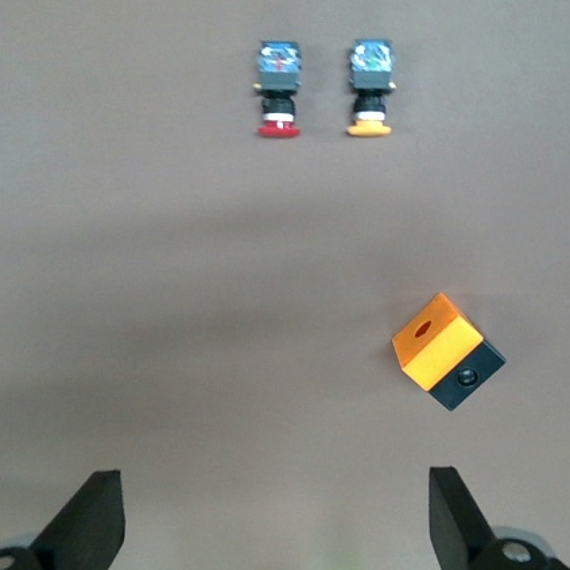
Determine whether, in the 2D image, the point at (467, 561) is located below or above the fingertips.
below
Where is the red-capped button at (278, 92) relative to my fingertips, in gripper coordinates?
left by 0.6 in, then up by 7.7 in, then forward by 12.5 in
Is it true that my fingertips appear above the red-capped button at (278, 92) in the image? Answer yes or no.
no
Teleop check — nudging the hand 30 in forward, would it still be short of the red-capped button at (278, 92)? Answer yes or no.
no
